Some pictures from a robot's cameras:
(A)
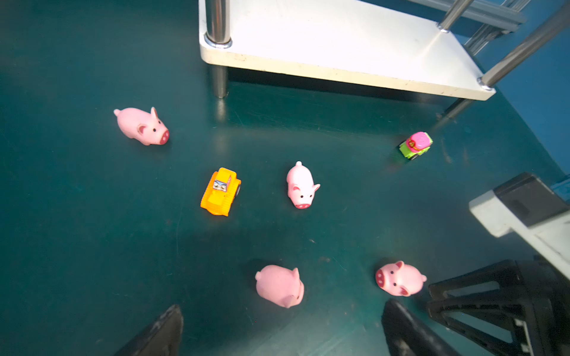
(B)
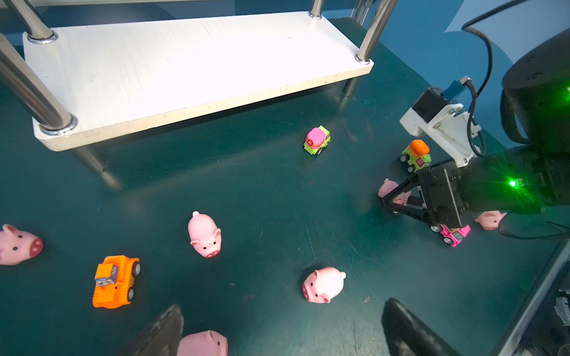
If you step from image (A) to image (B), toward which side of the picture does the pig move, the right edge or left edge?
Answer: right edge
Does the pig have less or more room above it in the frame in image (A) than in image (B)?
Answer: less
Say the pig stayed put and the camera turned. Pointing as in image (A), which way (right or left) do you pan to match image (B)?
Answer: left
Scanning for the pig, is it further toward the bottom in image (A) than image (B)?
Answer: no
